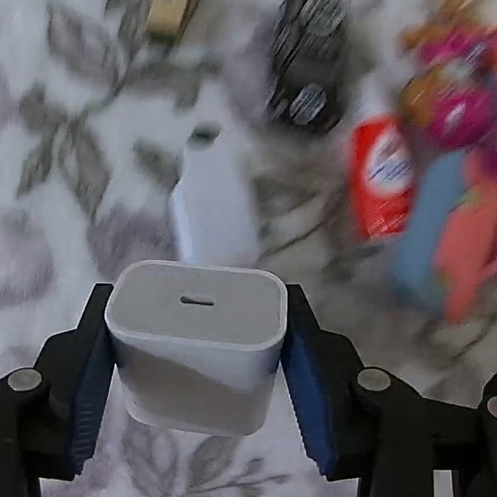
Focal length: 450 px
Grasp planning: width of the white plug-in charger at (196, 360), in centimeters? ~3.9 cm
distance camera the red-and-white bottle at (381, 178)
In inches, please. ~6.9 in
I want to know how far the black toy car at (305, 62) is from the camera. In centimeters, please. ~17.9 cm
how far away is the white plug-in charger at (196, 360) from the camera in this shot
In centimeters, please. ~9.8 cm
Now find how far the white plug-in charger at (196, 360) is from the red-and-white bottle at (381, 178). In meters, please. ~0.117 m
